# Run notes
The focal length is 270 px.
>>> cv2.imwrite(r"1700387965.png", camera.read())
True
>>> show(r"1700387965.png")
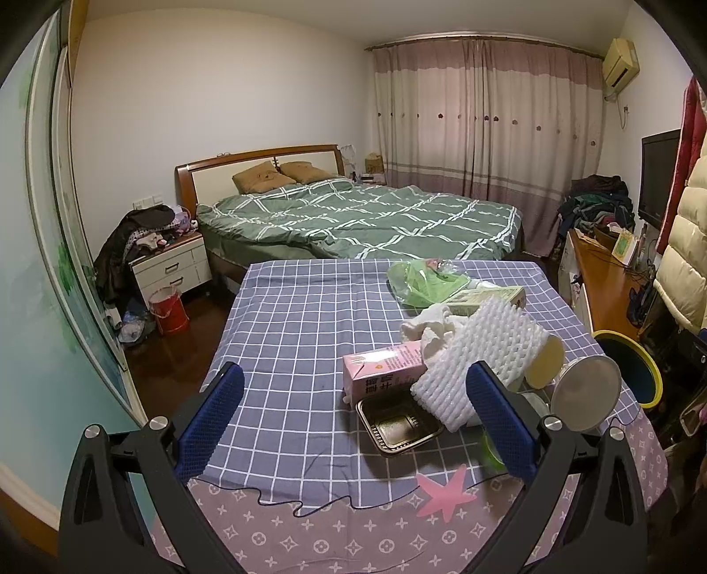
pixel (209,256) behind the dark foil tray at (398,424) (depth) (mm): 1573
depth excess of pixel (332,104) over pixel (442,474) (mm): 2483
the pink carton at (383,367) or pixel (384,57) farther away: pixel (384,57)
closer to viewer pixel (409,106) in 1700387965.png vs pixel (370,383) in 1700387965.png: pixel (370,383) in 1700387965.png
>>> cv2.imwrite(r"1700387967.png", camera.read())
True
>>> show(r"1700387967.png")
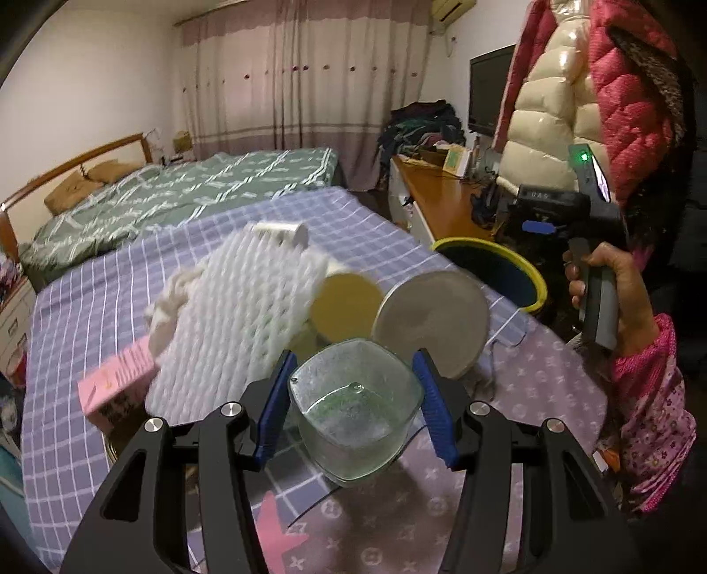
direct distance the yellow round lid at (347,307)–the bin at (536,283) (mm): 411
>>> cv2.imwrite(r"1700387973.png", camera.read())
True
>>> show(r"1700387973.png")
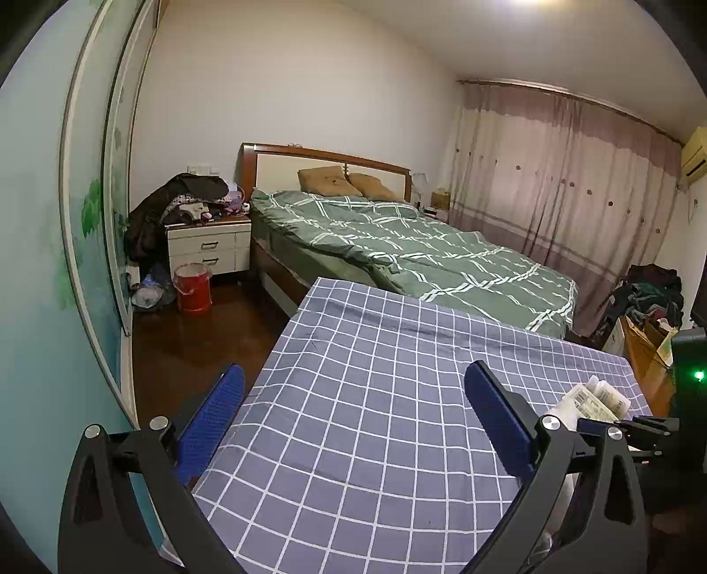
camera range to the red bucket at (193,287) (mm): 1403
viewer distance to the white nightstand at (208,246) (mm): 1559
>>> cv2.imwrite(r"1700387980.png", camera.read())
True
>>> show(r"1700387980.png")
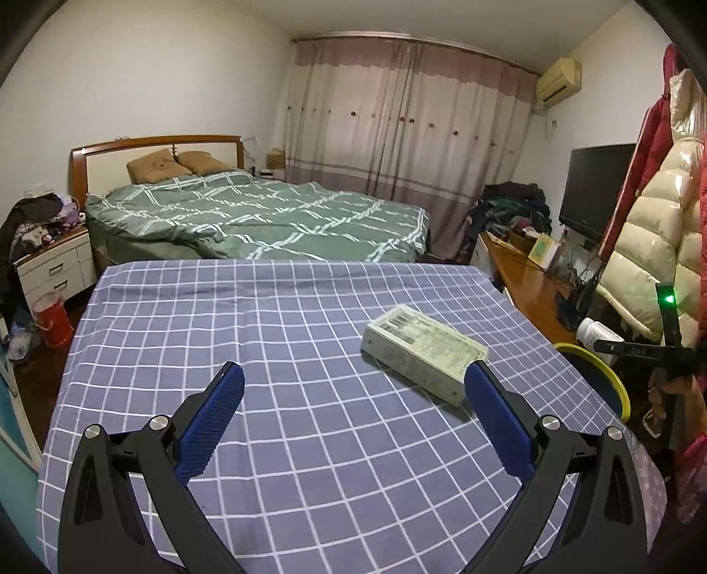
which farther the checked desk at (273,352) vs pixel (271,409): checked desk at (273,352)
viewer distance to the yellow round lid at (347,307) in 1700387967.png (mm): 208
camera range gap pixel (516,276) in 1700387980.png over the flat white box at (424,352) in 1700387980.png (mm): 929
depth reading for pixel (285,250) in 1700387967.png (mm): 185
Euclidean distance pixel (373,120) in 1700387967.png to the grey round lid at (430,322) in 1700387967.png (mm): 2942
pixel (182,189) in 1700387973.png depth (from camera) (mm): 1384
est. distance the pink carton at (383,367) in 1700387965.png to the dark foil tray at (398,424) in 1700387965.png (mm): 63
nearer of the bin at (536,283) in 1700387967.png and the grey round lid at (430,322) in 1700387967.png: grey round lid
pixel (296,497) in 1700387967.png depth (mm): 132
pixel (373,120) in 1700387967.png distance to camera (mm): 2474
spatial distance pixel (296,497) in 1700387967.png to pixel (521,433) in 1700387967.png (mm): 140
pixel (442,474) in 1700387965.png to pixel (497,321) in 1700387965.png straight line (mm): 164
